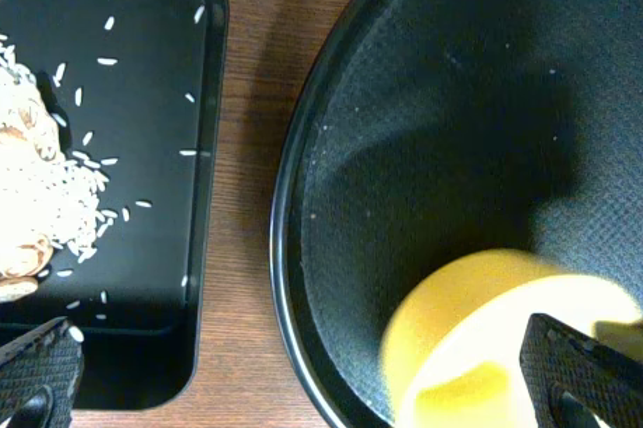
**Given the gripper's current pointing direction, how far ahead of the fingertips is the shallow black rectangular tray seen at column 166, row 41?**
Approx. 123 millimeters

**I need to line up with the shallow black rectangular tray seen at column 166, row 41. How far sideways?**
57 millimeters to the left

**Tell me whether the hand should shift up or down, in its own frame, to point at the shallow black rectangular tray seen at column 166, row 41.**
Up

